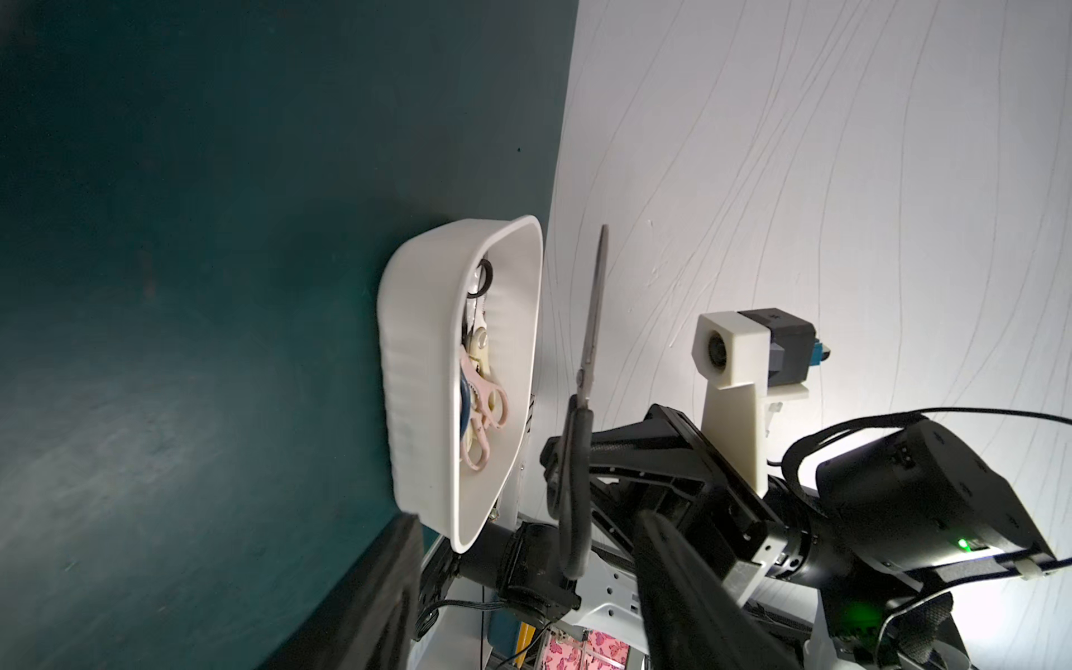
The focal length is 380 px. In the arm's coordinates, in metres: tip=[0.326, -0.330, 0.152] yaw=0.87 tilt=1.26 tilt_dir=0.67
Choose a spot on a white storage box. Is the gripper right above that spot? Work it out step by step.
White storage box: pixel (448, 494)
Where the gripper would land: (148, 398)
Offset right in the picture ≈ 0.070 m
Offset up in the picture ≈ -0.144 m
Picture right, in the arm's axes = (cos(yaw), sin(yaw)) = (cos(0.87), sin(0.87)) = (0.645, 0.764)
Picture up, in the arm's axes = (-sin(yaw), cos(yaw)) = (-0.764, 0.645)
Move = offset right * picture right + offset up * picture up = 0.070 * (0.645, 0.764) + (-0.144) * (-0.764, 0.645) = (0.155, -0.039) m
Target = tip + move = (0.326, -0.330) + (0.155, -0.039) = (0.481, -0.369) m
Length of the move = sqrt(0.155^2 + (-0.039)^2) = 0.160 m
Lined up (within 0.02 m)? 0.160 >= 0.02, so no
